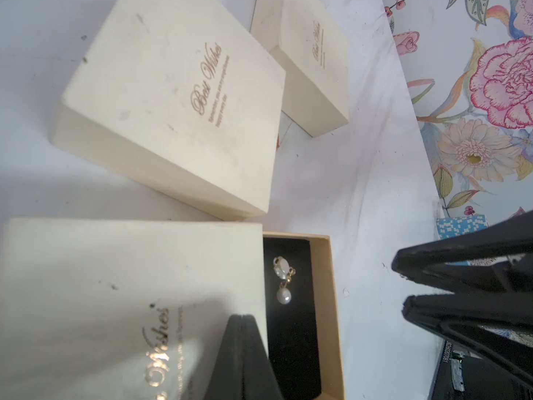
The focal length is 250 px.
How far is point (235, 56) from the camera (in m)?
0.127
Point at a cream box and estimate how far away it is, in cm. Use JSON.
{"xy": [170, 107], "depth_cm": 9.7}
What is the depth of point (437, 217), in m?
0.482
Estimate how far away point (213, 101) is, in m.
0.112
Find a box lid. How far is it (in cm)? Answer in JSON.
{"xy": [116, 298], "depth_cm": 6.9}
